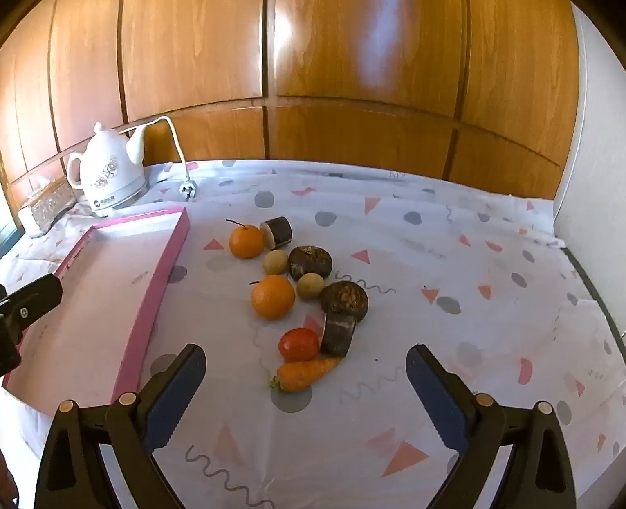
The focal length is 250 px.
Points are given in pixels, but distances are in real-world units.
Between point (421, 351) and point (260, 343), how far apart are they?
0.140m

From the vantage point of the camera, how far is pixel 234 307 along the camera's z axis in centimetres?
22.5

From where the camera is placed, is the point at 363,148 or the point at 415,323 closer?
the point at 415,323

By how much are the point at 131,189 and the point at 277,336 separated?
1.485 ft

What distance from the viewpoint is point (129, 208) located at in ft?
1.204

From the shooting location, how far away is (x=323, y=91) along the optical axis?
16.20 inches

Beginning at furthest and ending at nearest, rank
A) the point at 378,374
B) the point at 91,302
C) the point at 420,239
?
the point at 420,239 > the point at 91,302 > the point at 378,374

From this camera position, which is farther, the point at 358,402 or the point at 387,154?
the point at 387,154

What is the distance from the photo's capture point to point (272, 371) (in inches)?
6.91

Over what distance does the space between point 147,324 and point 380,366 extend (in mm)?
203

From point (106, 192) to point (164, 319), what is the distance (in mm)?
366

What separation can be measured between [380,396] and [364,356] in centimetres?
3.8

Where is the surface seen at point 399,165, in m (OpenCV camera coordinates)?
(0.182, -0.189, 0.484)

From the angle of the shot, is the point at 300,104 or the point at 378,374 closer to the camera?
the point at 378,374

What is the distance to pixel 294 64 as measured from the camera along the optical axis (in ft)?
1.242

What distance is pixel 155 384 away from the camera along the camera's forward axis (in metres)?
0.066

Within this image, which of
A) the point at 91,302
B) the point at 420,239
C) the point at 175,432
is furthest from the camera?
the point at 420,239

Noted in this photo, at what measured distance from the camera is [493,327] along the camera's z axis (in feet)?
0.695

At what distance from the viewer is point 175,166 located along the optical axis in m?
0.476

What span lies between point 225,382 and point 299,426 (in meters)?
0.064

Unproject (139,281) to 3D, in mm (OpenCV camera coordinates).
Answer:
(-197, 28, 236)

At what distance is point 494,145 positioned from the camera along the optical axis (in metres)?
0.414

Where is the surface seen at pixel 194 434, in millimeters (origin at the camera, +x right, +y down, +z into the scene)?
(-81, 123, 126)
